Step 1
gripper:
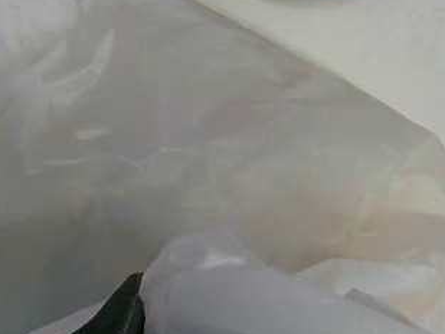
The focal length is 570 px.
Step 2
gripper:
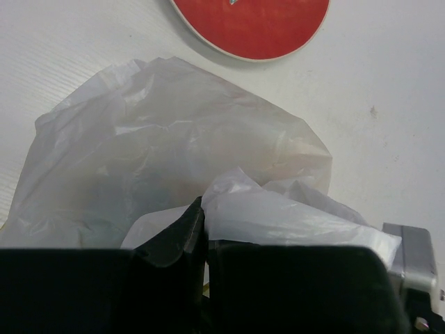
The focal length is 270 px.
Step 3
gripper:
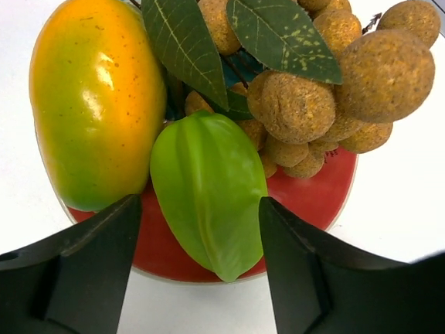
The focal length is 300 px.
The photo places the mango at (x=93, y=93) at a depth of 13 centimetres.
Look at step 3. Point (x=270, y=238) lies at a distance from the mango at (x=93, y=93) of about 10 centimetres.
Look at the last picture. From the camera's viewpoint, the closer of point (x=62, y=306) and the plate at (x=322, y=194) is point (x=62, y=306).
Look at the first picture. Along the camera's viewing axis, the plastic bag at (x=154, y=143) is 26 centimetres out.
